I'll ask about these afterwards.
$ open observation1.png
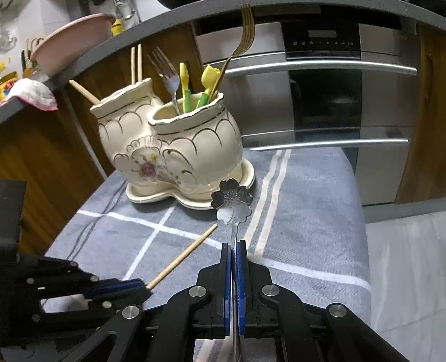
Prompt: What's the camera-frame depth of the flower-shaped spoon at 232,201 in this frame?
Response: 5.3 inches

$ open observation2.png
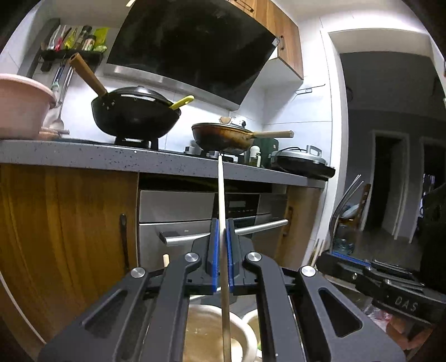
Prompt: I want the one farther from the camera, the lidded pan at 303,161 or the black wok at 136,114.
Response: the lidded pan

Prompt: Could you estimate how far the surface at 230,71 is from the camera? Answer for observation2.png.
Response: 35.2 inches

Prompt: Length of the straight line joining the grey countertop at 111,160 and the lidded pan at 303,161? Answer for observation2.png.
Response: 30.3 inches

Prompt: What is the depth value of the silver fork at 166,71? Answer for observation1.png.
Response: 8.9 inches

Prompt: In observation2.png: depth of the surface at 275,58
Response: 33.9 inches

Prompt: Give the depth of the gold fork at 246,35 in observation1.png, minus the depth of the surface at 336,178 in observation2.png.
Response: -27.7 inches

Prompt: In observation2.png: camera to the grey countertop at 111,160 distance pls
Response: 10.6 inches

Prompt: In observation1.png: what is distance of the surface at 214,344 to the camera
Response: 5.0 inches

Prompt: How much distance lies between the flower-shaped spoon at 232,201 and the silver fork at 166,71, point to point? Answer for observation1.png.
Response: 7.3 inches

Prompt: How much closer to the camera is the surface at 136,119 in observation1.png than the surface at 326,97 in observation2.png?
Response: 27.6 inches

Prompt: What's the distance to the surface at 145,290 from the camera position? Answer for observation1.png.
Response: 6.6 inches

